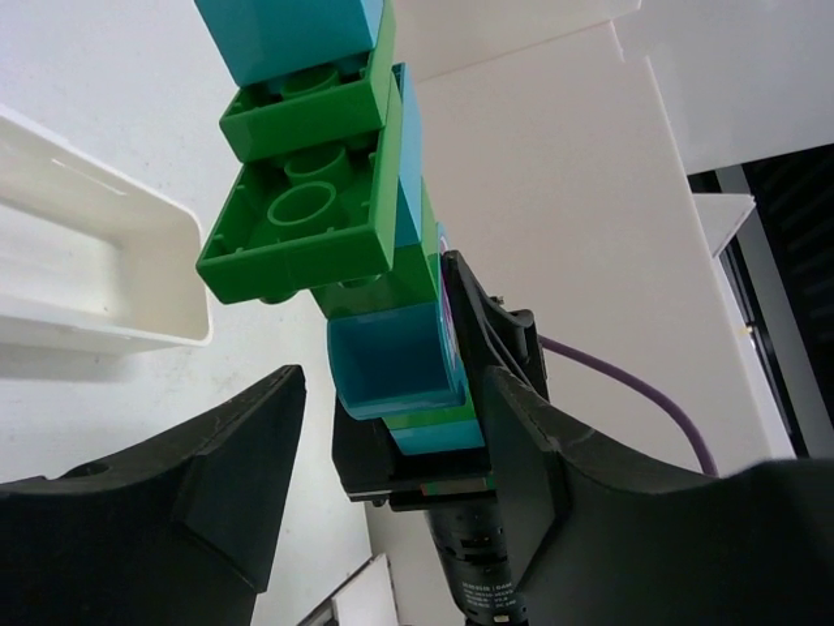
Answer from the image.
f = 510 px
Operator: Which half of the frame is the better place to drop a tool that must not touch the white tray seen at (x=99, y=253), right or left?
Robot: Right
Operator: In a left-to-right scan of the image, is the white tray seen at (x=99, y=253) met after or before the midpoint?
Robot: Before
